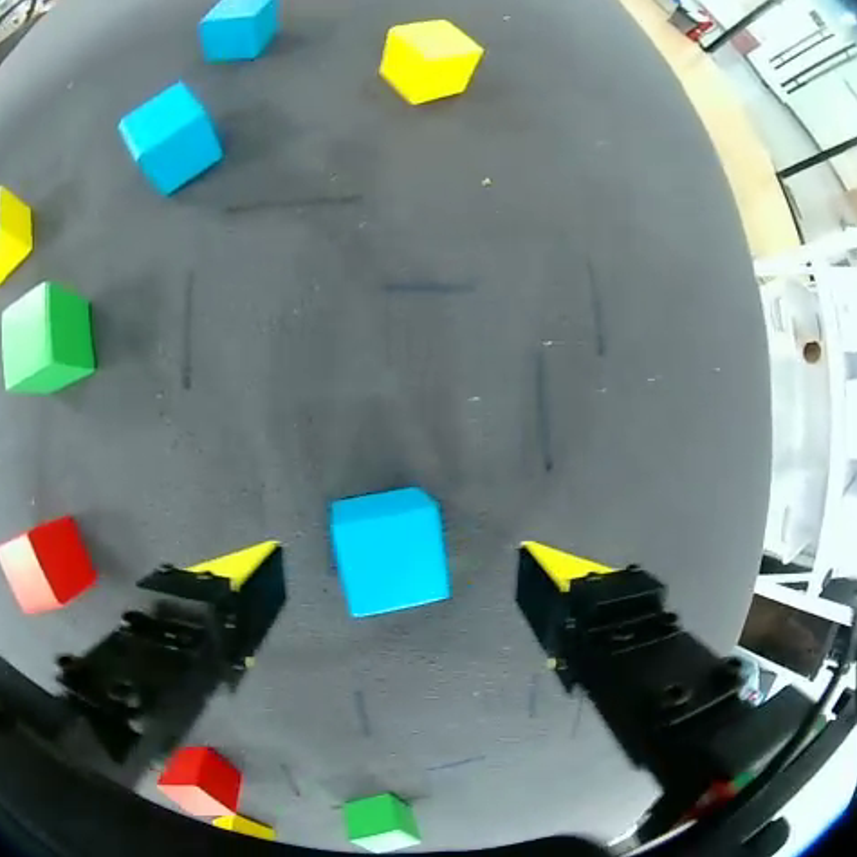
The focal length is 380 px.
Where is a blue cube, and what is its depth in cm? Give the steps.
Location: (388, 533)
Edge pixels: (335, 561), (442, 542)
Size in pixels = √((442 − 335)² + (561 − 542)²) = 109 px
Physical size ≈ 2.9 cm
Depth = focal length × physical size / size in pixels = 380 × 2.9 / 109 = 10.1 cm
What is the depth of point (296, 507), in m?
0.122
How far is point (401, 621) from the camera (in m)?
0.127
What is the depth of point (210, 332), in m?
0.116
